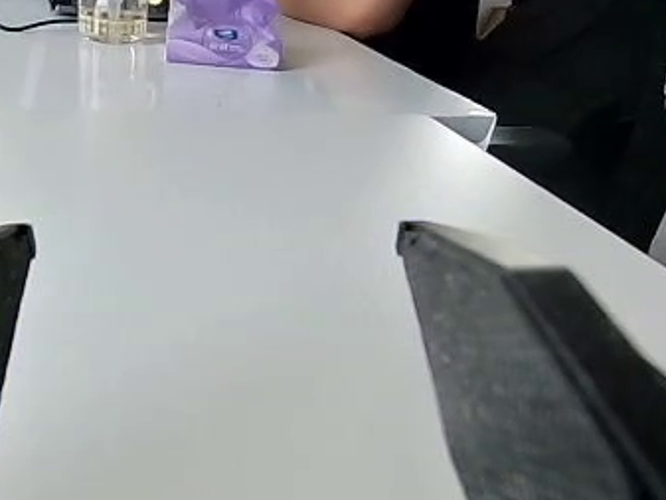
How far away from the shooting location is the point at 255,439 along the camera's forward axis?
20.3cm

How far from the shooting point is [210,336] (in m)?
0.241

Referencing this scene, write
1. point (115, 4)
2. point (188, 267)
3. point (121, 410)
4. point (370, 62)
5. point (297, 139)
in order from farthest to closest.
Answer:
point (370, 62) → point (115, 4) → point (297, 139) → point (188, 267) → point (121, 410)

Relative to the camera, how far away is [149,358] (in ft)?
0.733

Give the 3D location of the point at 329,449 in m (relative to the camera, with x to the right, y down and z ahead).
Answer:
(-0.002, 0.066, 0.208)

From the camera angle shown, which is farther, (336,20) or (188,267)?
(336,20)

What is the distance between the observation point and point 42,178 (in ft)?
1.056

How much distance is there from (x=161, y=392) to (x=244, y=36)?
447 millimetres

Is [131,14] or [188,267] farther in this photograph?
[131,14]

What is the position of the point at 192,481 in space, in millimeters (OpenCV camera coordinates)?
(-43, 71, 185)

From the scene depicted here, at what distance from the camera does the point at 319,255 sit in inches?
12.24

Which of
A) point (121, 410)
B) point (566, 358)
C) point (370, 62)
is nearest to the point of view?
point (566, 358)

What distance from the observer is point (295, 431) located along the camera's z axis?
0.692 feet

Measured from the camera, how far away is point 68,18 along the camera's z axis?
65.6 centimetres

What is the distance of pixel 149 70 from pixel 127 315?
1.223 feet

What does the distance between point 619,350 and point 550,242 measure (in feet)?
1.058

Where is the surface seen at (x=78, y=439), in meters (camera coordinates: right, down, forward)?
(-0.081, 0.061, 0.186)

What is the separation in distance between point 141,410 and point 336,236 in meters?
0.160

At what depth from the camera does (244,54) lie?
57.6 centimetres

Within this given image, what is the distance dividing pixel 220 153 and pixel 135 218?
0.109 m

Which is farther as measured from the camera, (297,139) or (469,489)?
(297,139)

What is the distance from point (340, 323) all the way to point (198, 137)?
211mm

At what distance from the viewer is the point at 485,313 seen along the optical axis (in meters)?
0.078
